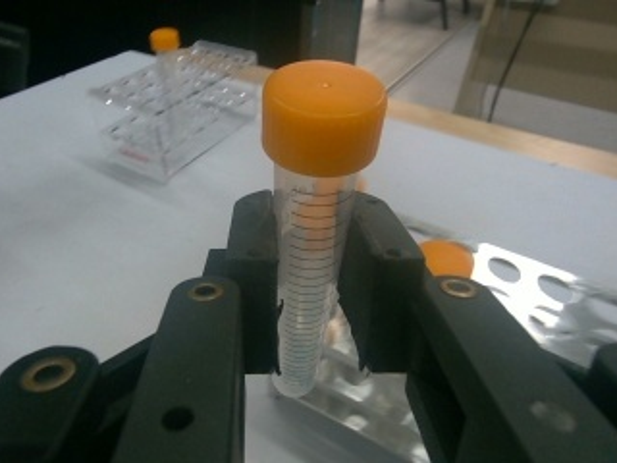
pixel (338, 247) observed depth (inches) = 3.3
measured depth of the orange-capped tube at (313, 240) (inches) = 3.0
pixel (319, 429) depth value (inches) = 8.8
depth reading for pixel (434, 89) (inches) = 90.2
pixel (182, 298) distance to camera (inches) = 2.6
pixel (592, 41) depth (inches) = 51.0
